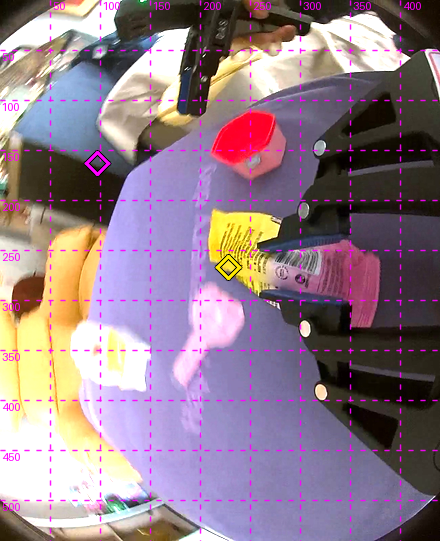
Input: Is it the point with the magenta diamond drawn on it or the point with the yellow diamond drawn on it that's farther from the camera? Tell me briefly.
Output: The point with the magenta diamond drawn on it is deeper.
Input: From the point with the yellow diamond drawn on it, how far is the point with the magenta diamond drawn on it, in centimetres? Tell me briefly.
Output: Close to 61.4 cm.
